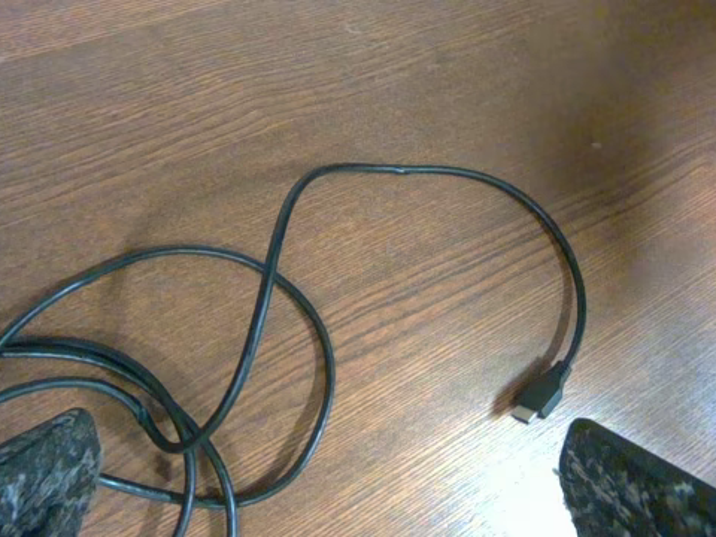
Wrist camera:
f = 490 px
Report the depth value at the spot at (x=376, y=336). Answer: ~30.4 cm
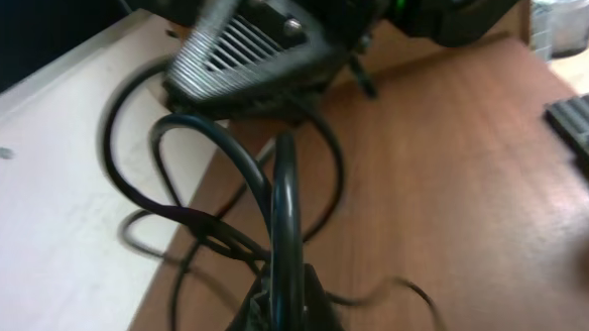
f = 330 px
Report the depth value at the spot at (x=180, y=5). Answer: ~18.7 cm
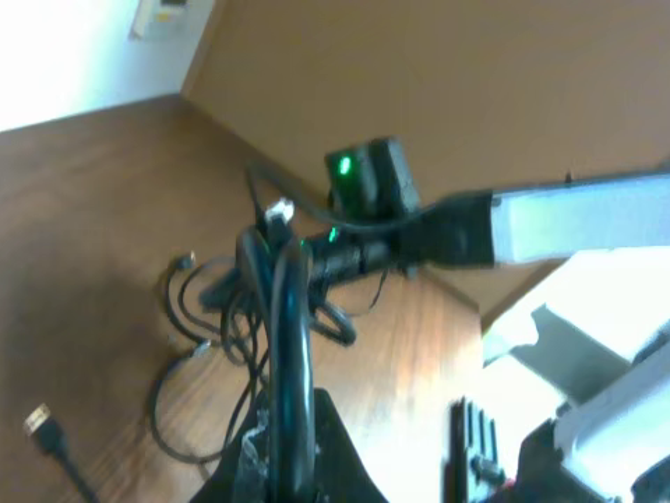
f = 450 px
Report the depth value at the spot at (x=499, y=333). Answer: ~234.5 cm
